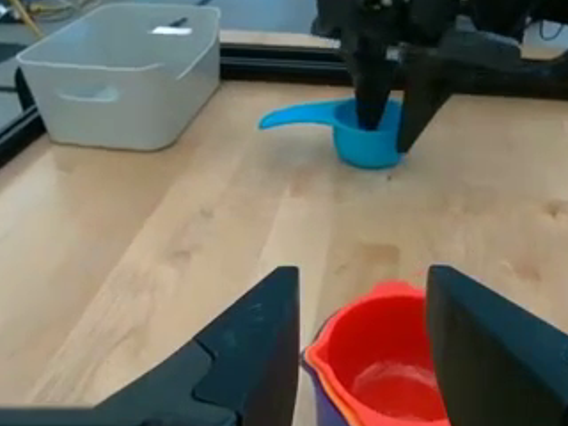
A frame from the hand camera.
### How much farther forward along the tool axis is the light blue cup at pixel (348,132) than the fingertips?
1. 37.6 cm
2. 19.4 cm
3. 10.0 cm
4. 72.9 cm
1. 37.6 cm

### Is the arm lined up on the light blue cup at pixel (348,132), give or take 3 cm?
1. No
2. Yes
1. No

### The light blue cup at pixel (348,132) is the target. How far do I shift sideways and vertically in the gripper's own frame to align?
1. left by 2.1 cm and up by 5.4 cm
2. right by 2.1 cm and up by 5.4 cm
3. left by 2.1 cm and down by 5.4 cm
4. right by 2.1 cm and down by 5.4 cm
4. right by 2.1 cm and down by 5.4 cm

